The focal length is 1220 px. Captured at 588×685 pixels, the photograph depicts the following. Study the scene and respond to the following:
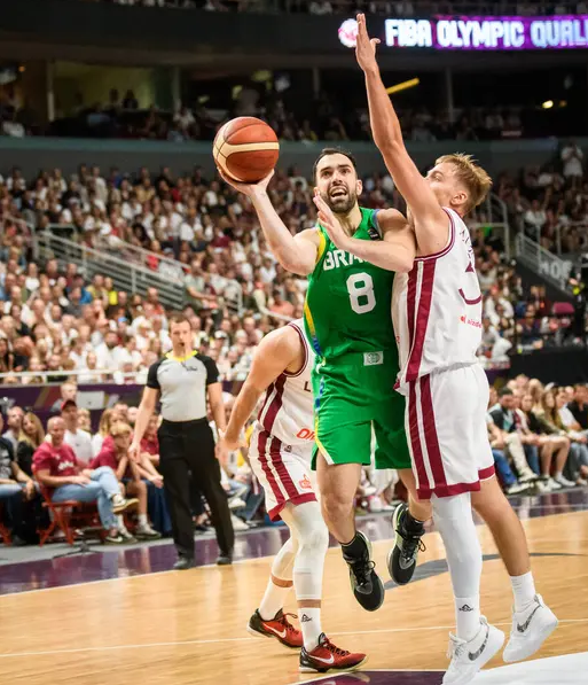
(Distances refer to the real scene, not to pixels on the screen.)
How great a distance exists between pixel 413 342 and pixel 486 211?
872 inches

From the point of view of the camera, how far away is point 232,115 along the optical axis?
27733 mm

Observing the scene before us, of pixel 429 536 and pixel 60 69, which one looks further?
pixel 60 69

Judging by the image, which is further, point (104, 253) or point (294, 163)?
point (294, 163)

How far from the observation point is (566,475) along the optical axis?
54.7 feet

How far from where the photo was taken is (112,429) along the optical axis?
489 inches

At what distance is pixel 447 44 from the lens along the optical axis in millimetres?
27245

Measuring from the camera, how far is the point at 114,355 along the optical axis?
50.9 ft

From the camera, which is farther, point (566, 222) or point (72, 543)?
point (566, 222)

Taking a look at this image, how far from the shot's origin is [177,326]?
992cm

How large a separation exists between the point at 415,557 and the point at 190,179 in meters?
18.2

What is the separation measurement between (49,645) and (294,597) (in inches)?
77.6

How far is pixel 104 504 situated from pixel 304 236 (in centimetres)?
694

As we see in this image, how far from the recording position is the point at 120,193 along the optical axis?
21578 mm

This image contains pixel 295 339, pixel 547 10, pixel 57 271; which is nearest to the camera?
pixel 295 339

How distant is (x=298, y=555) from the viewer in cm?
609

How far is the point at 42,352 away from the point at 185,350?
5004 millimetres

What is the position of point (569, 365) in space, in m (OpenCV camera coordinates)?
(4.47, 0.37, 19.76)

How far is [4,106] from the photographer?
957 inches

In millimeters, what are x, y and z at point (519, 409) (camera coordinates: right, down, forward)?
(3051, 898, 16436)

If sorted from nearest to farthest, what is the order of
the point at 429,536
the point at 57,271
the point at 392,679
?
the point at 392,679 → the point at 429,536 → the point at 57,271

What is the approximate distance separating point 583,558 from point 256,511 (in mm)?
4981

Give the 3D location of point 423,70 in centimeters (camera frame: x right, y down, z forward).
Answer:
(332, -696, 3117)
